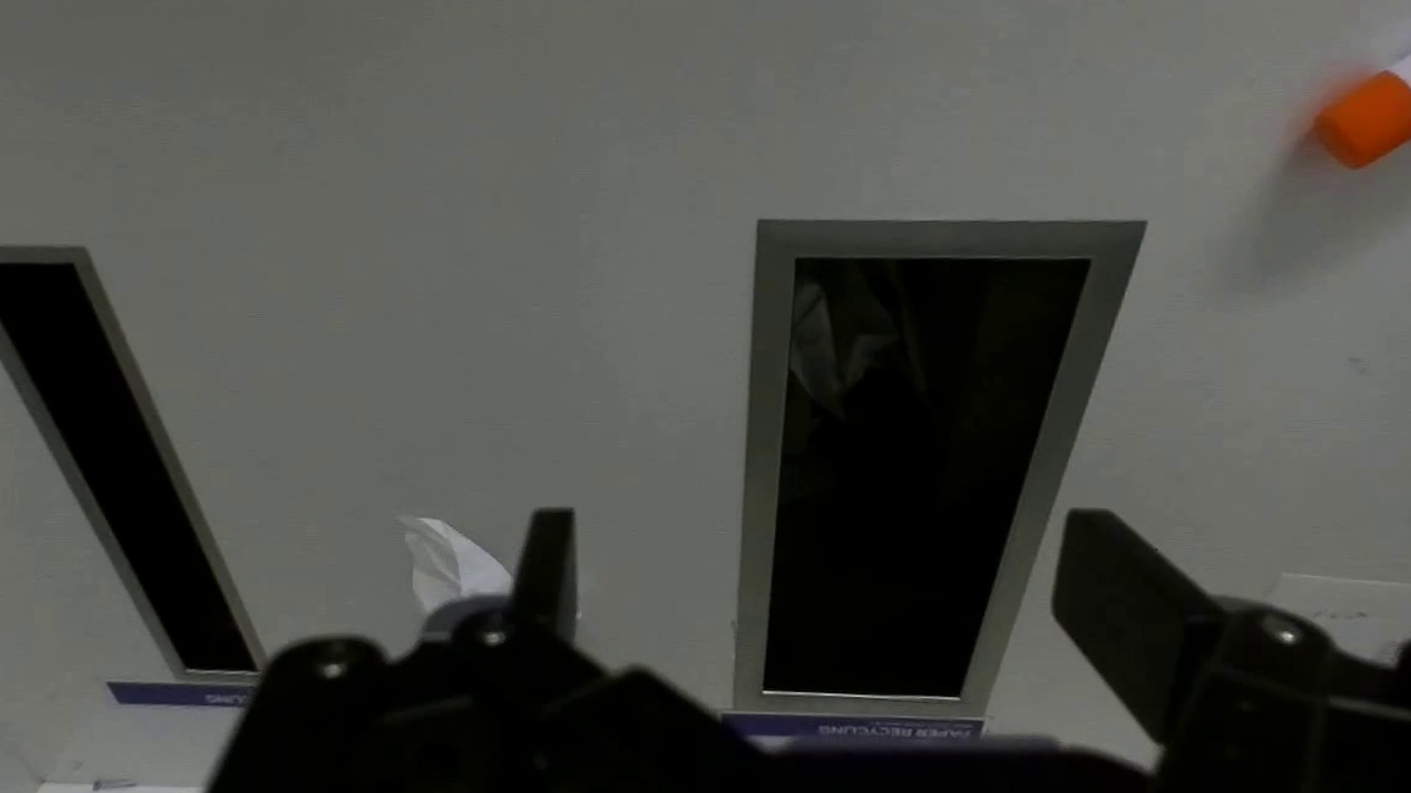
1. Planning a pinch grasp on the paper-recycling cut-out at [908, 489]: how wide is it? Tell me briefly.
Around 6.4 inches across.
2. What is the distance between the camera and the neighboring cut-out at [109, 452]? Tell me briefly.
Close to 19.0 inches.
